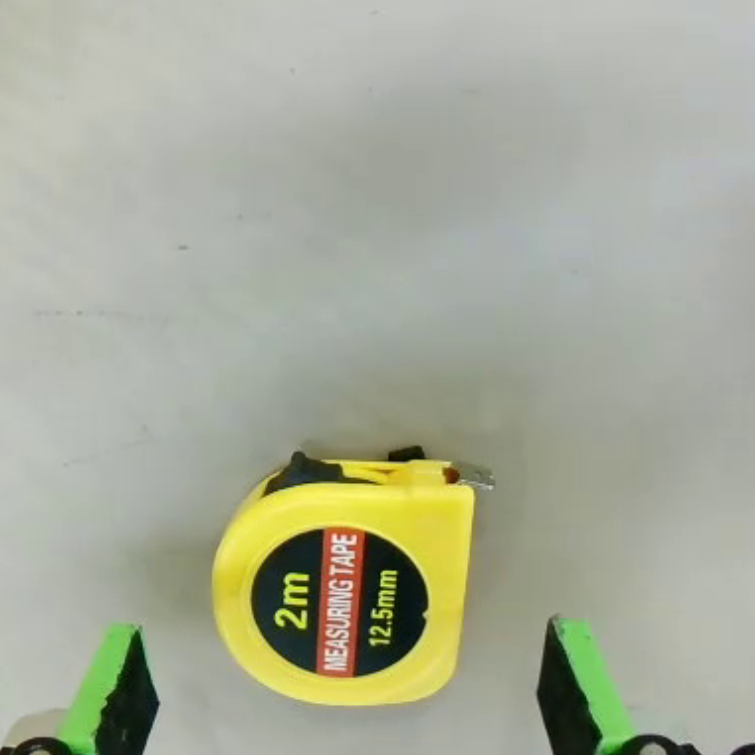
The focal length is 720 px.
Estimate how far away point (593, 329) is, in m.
0.159
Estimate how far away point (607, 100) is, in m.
0.143
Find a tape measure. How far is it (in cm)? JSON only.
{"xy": [341, 593], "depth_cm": 15.4}
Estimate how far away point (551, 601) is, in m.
0.180
